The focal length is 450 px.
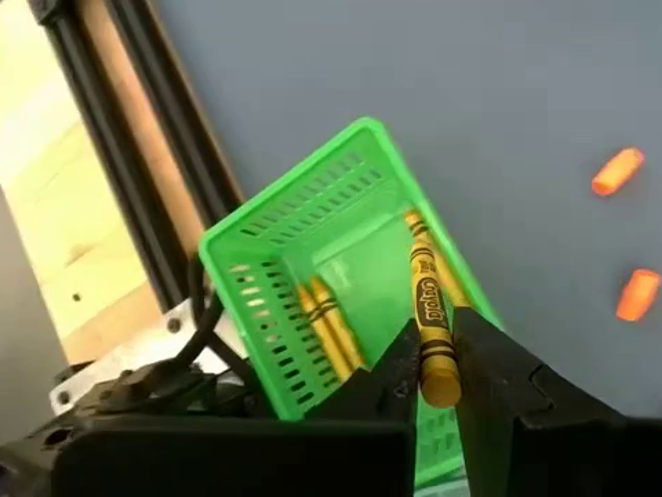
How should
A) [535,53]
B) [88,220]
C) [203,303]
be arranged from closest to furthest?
[535,53]
[203,303]
[88,220]

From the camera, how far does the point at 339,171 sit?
0.740 feet

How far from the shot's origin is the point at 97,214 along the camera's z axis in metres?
0.346

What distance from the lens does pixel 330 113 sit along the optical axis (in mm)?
273

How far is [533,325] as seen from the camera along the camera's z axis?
22.4 centimetres

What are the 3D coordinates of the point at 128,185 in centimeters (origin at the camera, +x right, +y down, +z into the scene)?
(-13.4, -4.2, 31.3)

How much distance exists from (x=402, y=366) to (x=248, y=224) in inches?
6.88

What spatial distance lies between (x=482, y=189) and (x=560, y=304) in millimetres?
73

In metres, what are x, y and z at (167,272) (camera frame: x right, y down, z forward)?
(-0.104, 0.016, 0.299)

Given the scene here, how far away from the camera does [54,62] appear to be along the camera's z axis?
35.6cm

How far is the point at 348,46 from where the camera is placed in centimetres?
26.8

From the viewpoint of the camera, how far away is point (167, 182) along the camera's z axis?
31.5 cm

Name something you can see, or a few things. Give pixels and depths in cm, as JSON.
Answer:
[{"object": "yellow crayon", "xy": [429, 320], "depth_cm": 9.6}, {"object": "green tray", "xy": [299, 228], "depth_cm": 26.3}]

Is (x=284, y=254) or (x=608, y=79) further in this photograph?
(x=284, y=254)

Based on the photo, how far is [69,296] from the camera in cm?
36.2

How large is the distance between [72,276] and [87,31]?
18.2cm

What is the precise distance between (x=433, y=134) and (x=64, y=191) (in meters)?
0.284

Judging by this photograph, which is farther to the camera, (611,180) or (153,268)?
(153,268)
